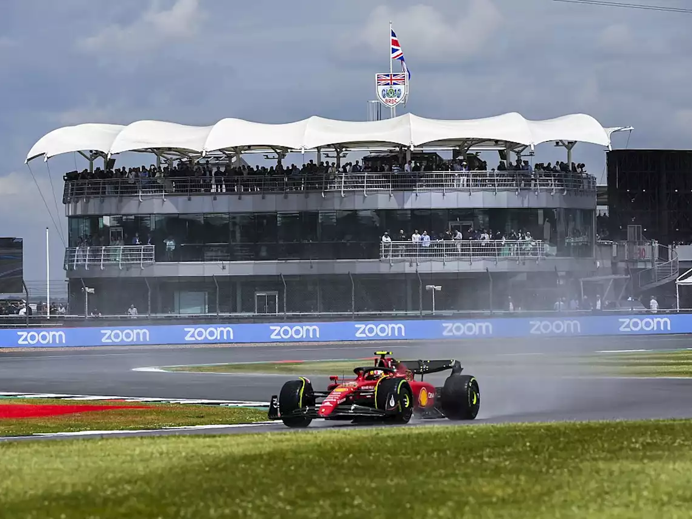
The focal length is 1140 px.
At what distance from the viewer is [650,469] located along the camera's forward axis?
11.0 meters

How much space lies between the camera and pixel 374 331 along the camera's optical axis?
52398 millimetres

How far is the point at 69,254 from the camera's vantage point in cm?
6529

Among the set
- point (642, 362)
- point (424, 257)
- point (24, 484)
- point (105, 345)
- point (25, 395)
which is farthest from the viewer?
point (424, 257)

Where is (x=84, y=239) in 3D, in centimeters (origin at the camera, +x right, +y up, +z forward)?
(-1494, 115, 6499)

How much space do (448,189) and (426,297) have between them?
636cm

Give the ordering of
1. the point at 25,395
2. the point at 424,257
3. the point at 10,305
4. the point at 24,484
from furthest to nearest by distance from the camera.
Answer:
the point at 10,305 → the point at 424,257 → the point at 25,395 → the point at 24,484

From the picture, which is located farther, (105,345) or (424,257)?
(424,257)

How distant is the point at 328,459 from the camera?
38.8ft

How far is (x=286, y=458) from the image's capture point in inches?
471

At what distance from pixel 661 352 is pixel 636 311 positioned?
15345 mm

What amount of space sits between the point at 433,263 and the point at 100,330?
1866 cm

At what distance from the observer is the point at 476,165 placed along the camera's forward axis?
64732 millimetres

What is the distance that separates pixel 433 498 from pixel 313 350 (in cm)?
3728

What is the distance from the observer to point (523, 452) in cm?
1222

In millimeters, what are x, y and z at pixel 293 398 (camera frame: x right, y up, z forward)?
(-828, -2169, 17803)

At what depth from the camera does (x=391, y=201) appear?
204ft

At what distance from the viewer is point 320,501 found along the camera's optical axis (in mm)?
9435

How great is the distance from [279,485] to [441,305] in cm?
5059

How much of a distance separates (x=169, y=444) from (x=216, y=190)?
1989 inches

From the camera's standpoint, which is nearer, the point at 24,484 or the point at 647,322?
the point at 24,484

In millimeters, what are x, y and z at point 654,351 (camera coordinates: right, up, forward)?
(10949, -3283, 40590)
